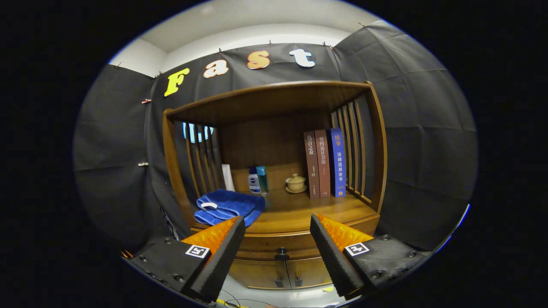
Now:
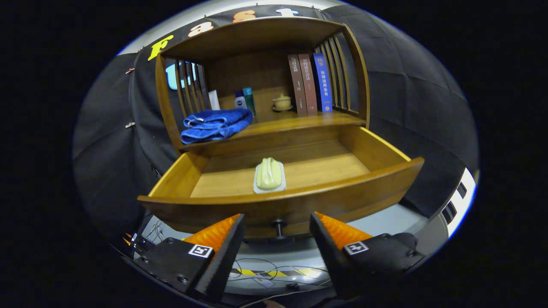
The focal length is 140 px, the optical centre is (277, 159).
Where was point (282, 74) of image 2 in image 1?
[297, 147]
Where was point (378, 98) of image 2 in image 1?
[391, 159]
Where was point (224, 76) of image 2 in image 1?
[238, 144]
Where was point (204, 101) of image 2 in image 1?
[217, 173]
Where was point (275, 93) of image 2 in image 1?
[289, 170]
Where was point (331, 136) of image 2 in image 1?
hidden
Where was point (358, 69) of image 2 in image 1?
[378, 157]
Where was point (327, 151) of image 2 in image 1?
hidden
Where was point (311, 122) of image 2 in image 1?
hidden
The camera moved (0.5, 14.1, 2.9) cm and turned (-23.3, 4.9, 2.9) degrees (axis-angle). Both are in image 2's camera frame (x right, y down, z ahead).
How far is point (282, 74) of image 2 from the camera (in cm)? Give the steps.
In image 1: (297, 147)
Lens distortion: too large to triangulate
Estimated depth ≈ 52.0 cm
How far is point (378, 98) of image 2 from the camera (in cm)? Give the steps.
In image 1: (391, 159)
Lens distortion: too large to triangulate
Estimated depth ≈ 64.9 cm
